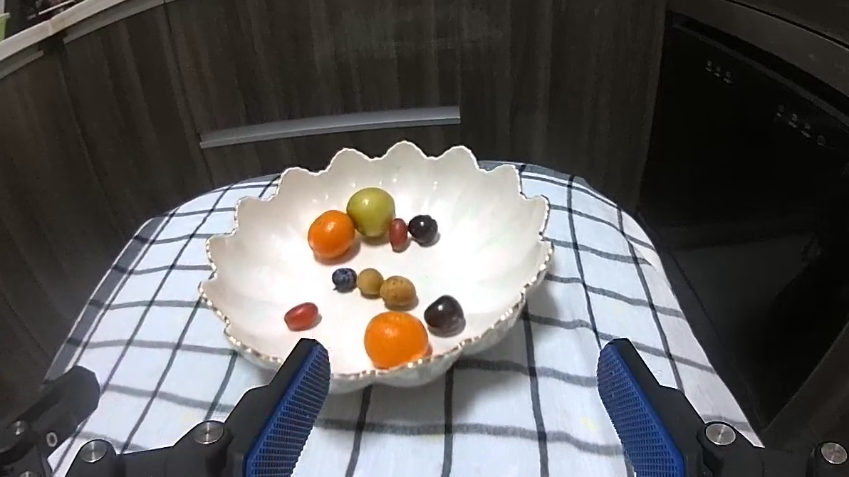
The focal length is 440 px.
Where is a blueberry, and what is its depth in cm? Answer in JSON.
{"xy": [344, 279], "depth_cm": 35.6}
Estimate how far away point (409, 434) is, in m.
0.260
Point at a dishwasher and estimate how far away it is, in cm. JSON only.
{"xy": [776, 158], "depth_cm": 46.2}
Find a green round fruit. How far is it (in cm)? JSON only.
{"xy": [370, 211], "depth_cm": 39.6}
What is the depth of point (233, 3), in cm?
67.7
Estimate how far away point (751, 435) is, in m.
0.222
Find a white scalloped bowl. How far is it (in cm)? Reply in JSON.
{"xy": [286, 223], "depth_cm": 40.5}
